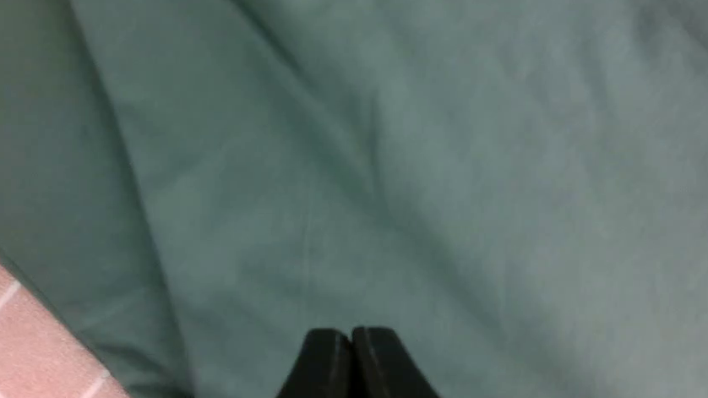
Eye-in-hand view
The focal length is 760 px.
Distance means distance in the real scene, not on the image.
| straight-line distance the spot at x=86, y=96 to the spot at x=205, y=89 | 4.7 cm |
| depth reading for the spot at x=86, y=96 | 27.8 cm |
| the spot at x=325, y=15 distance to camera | 26.4 cm |
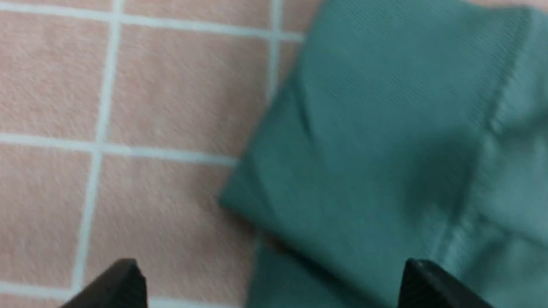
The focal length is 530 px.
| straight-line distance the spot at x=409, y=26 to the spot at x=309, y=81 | 3.3 cm |
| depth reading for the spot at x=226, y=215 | 14.0 cm |
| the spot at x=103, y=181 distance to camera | 14.2 cm |
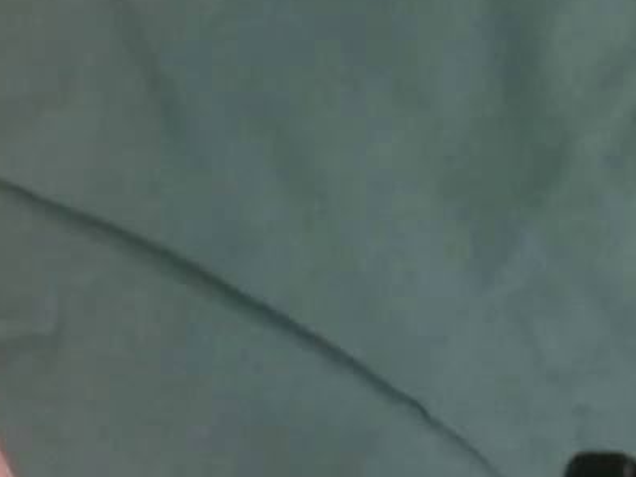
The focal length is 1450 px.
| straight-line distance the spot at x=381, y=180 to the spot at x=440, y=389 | 4.1 cm |
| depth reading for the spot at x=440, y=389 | 26.3 cm |
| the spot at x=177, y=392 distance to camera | 28.9 cm |
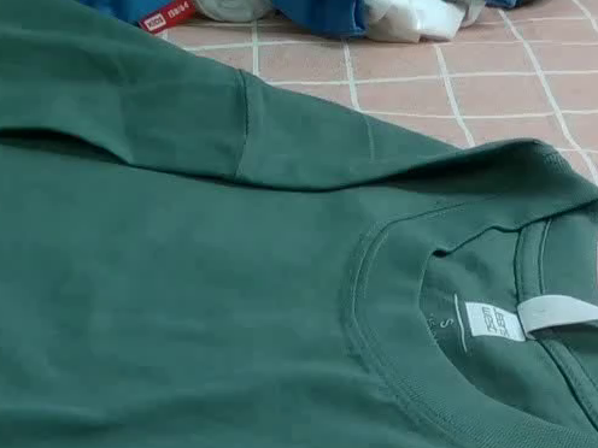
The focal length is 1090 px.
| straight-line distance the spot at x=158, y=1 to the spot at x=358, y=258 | 24.2 cm |
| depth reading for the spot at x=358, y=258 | 41.3 cm |
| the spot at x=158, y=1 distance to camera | 59.1 cm |
